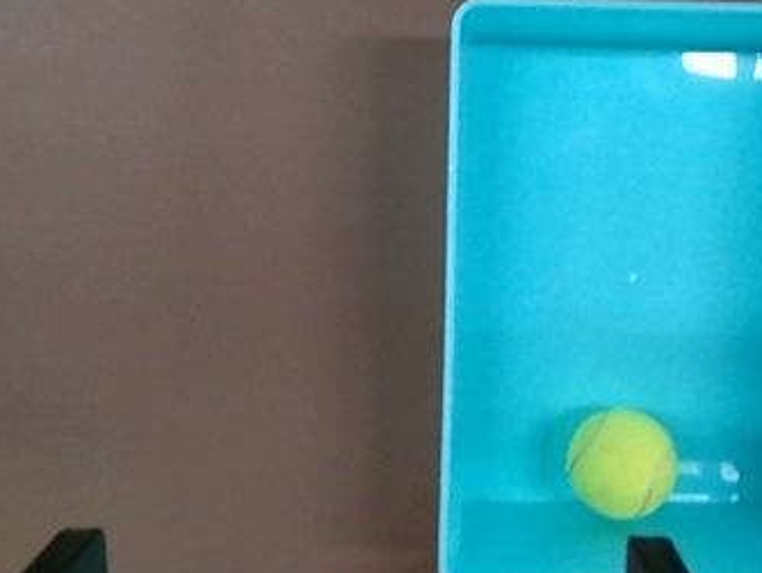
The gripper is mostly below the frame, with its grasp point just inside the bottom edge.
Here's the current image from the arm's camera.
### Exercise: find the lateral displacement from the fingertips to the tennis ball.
right by 0.128 m

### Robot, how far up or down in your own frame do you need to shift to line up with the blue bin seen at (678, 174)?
up by 0.051 m

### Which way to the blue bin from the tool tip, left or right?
right

